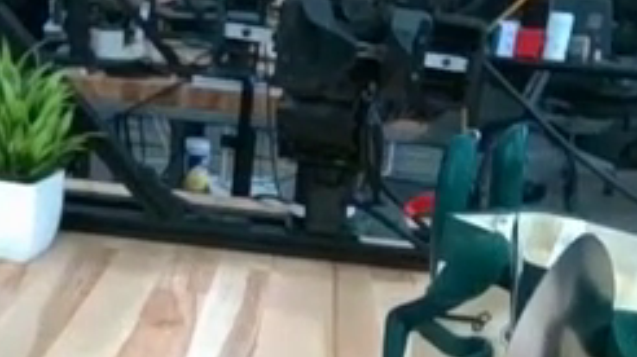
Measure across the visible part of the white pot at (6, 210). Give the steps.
True size ≈ 6.4 cm
Opposite edges: (10, 183), (12, 261)
Apparent size = √((12 − 10)² + (261 − 183)²) = 78 px
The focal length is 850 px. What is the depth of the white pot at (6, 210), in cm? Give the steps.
Distance from the camera = focal length × true size ÷ apparent size = 850 × 6.4 ÷ 78 = 69.7 cm
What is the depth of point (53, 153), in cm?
65.8
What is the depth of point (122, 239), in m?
0.758
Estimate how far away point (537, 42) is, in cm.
380.2
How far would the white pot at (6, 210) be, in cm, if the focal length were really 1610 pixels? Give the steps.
Distance from the camera = focal length × true size ÷ apparent size = 1610 × 6.4 ÷ 78 = 132.1 cm
